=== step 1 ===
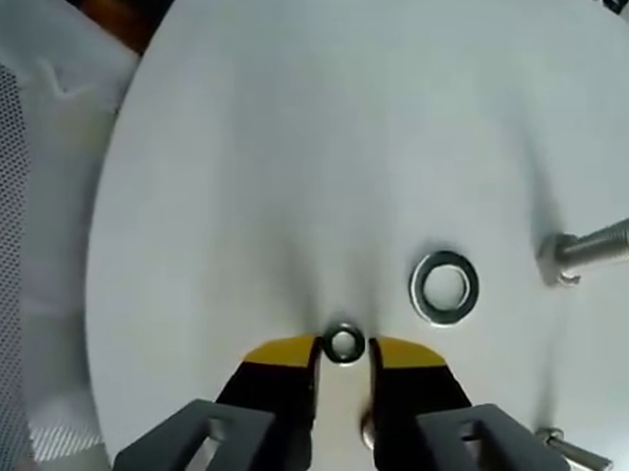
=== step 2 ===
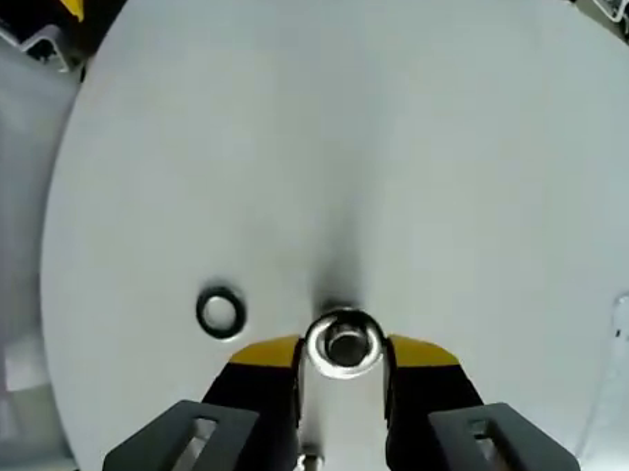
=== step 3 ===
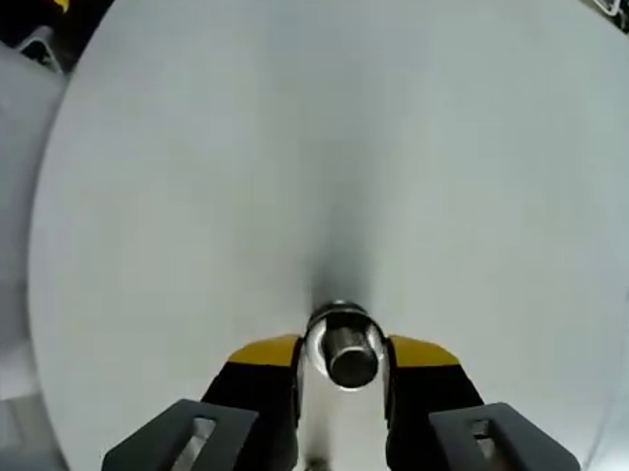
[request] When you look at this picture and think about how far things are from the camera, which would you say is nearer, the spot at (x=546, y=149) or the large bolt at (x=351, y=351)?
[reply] large bolt at (x=351, y=351)
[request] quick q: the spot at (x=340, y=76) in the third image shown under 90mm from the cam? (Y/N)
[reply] N
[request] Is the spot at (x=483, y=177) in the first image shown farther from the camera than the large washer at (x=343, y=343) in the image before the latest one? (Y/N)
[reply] Y
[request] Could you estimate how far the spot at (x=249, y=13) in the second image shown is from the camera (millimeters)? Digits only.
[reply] 205
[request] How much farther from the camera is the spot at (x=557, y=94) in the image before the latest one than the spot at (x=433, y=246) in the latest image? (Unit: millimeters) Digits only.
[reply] 31
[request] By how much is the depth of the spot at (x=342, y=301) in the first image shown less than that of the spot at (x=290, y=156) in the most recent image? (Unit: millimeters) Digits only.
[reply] 41
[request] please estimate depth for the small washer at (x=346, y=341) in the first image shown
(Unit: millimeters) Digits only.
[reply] 125
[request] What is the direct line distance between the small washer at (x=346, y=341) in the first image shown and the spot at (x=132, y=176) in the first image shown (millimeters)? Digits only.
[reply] 152
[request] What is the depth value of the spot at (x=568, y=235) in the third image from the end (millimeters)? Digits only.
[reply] 117
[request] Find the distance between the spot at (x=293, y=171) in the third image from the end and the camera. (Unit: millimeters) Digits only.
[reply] 145
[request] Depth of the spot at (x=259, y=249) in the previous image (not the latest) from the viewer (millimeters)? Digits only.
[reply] 184
